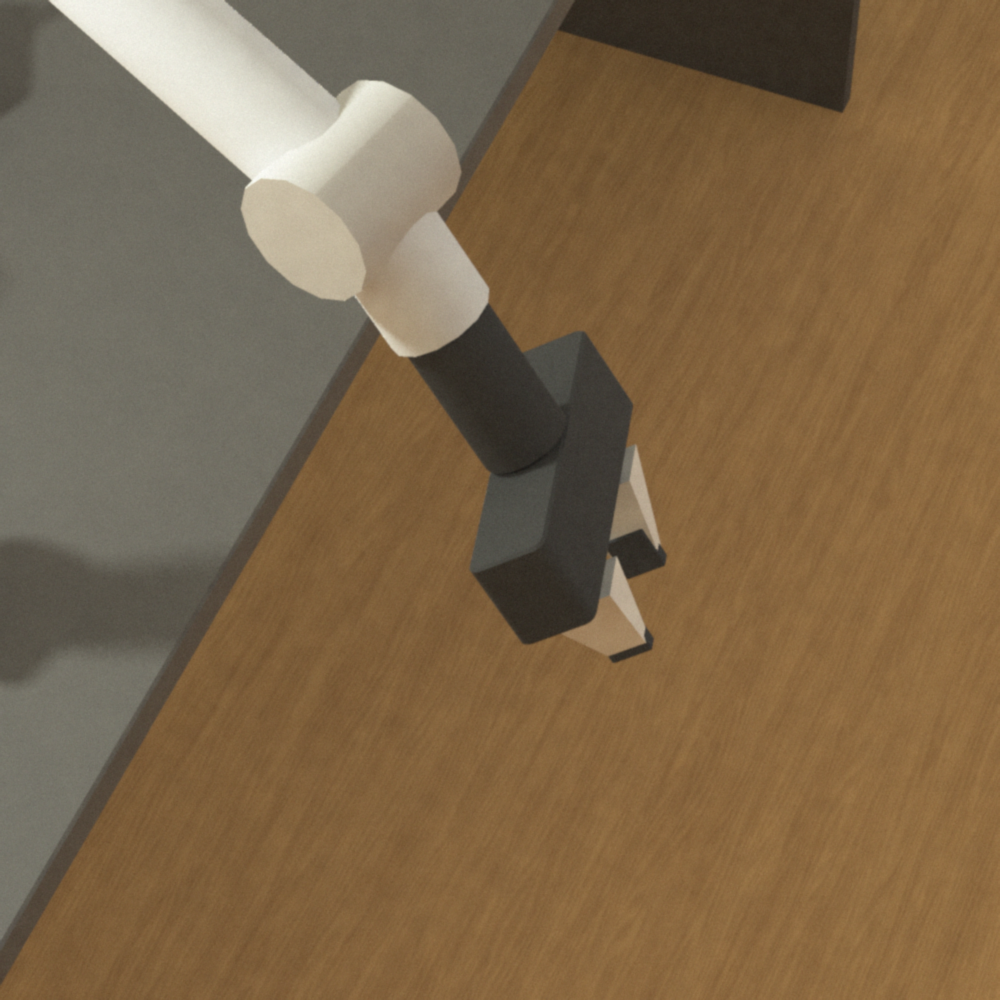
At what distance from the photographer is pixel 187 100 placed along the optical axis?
1536 mm

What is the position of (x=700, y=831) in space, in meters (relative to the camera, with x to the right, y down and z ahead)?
(0.151, 0.249, 2.876)

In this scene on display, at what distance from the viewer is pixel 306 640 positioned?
2989 mm

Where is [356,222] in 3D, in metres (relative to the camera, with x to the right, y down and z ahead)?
(-0.057, -0.109, 1.506)

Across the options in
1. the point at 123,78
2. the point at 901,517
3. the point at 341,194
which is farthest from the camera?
the point at 901,517

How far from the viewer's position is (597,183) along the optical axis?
3.303 metres

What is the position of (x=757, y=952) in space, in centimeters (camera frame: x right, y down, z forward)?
(18.9, 33.2, 280.9)

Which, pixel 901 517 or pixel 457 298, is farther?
pixel 901 517

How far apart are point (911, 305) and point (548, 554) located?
1.705 meters

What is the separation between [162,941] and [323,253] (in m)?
1.368

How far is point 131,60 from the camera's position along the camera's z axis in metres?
1.542

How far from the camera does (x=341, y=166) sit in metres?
1.510

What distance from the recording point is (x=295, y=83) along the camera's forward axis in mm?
1531

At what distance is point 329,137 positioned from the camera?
4.988ft

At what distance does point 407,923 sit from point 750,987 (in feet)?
0.843

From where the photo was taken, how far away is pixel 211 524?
7.022 ft

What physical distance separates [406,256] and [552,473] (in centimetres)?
11.6

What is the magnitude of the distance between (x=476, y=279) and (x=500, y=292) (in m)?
1.659

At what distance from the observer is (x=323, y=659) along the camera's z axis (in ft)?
9.767

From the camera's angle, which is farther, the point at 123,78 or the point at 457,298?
the point at 123,78

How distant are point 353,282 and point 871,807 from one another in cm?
144.2

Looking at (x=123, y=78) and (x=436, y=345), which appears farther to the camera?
(x=123, y=78)

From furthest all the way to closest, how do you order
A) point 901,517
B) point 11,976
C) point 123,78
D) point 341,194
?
point 901,517 > point 11,976 > point 123,78 > point 341,194
